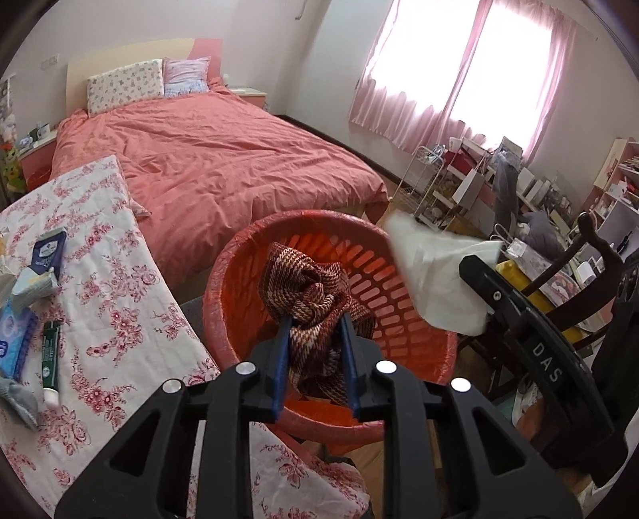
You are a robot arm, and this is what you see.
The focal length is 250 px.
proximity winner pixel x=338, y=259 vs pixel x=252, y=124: pixel x=338, y=259
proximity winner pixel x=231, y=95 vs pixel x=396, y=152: pixel x=231, y=95
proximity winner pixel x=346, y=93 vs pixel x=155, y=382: pixel x=155, y=382
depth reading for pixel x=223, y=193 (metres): 0.70
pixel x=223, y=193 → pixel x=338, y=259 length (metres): 0.50
